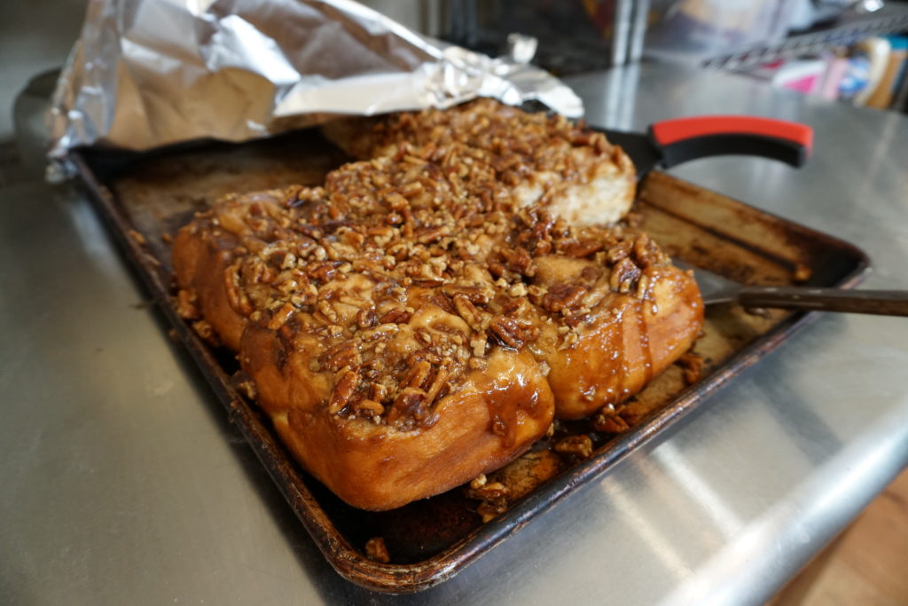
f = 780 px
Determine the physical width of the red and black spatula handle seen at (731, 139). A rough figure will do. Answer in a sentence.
I'd estimate 24 mm.
